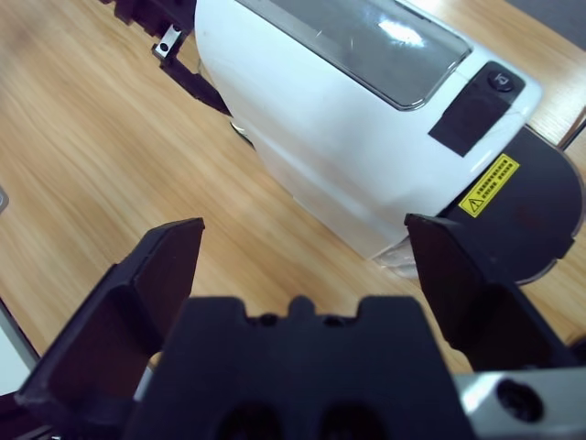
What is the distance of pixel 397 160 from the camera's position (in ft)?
0.456

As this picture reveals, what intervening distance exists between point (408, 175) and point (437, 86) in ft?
0.136

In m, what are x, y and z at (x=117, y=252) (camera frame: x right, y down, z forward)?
(-0.244, 0.026, 0.361)

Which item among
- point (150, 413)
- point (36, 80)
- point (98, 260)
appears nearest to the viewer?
point (150, 413)

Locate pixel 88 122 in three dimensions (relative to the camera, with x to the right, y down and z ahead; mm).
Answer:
(-317, -165, 401)

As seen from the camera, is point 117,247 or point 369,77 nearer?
point 369,77

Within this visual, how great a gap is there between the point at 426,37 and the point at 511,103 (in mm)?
51

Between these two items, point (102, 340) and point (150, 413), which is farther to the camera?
point (102, 340)

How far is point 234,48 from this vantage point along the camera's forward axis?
16.2 cm

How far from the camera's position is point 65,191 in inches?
15.17

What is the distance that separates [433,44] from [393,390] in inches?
5.98

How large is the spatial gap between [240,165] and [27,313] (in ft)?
1.158

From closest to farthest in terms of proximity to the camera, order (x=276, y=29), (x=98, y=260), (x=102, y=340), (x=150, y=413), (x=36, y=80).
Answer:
1. (x=150, y=413)
2. (x=102, y=340)
3. (x=276, y=29)
4. (x=98, y=260)
5. (x=36, y=80)

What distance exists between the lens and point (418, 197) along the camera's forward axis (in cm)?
14.3

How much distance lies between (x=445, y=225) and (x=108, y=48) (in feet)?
1.847

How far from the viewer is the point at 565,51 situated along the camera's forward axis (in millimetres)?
351

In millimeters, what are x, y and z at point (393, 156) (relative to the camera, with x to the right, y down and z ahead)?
(47, -39, 139)

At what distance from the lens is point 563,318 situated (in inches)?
11.82

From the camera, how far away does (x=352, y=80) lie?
13.4 centimetres

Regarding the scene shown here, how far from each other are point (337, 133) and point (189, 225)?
95 mm

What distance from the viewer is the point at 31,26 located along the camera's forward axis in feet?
1.477

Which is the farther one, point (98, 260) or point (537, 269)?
point (98, 260)

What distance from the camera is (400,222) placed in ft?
0.546
